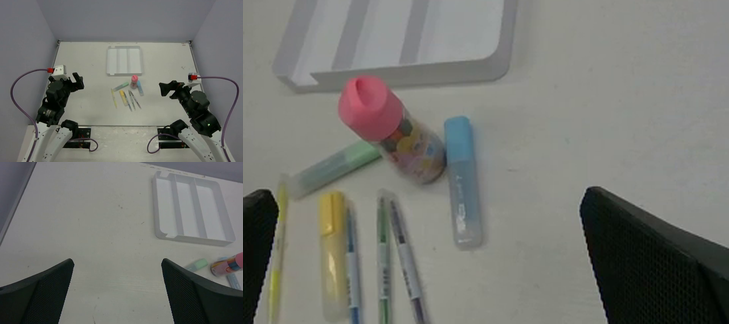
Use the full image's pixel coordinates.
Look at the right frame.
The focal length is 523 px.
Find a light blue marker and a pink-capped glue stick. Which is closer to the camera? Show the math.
Light blue marker: at (462, 179), depth ≈ 45.0 cm
Pink-capped glue stick: at (388, 127), depth ≈ 39.0 cm
Comparison: 39.0 < 45.0
Closer: pink-capped glue stick
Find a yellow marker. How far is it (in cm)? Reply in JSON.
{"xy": [332, 252], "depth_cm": 47.0}
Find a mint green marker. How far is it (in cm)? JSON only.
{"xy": [335, 167], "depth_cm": 50.9}
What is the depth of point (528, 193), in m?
0.430
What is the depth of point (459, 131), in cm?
46.4
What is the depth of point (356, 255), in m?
0.465
